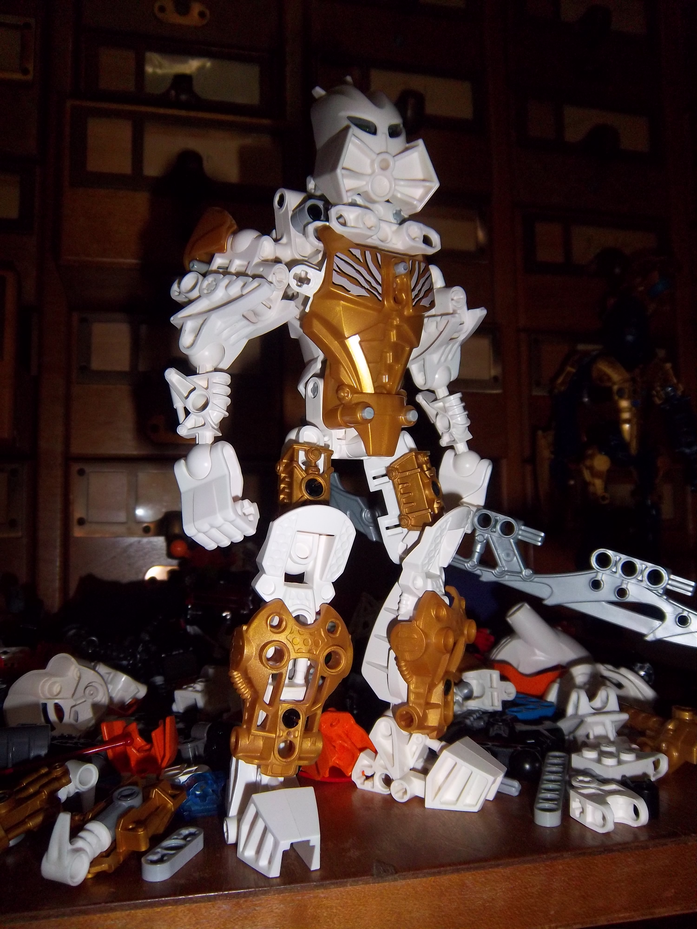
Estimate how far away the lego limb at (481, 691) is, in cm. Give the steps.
Edges: (454, 691), (516, 691)
Physical size ≈ 2.3 cm
Size in pixels = 516 - 454 = 62 px
Focal length ≈ 750 px
Depth = focal length · physical size / size in pixels = 750 · 2.3 / 62 = 27.8 cm
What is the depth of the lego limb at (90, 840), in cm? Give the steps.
Edges: (129, 785), (57, 881)
Physical size ≈ 3.0 cm
Size in pixels = √((129 - 57)² + (881 - 785)²) = 120 px
Depth = focal length · physical size / size in pixels = 750 · 3.0 / 120 = 18.8 cm
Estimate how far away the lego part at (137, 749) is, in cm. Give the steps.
Edges: (104, 741), (178, 741)
Physical size ≈ 2.4 cm
Size in pixels = 178 - 104 = 74 px
Depth = focal length · physical size / size in pixels = 750 · 2.4 / 74 = 24.3 cm
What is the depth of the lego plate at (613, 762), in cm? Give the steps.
Edges: (571, 759), (668, 759)
Physical size ≈ 3.1 cm
Size in pixels = 668 - 571 = 97 px
Depth = focal length · physical size / size in pixels = 750 · 3.1 / 97 = 24.0 cm
